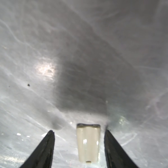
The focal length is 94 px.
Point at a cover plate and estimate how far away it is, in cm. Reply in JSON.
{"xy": [88, 143], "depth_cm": 10.1}
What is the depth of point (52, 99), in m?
0.08
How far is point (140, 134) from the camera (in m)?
0.10
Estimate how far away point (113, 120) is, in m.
0.09
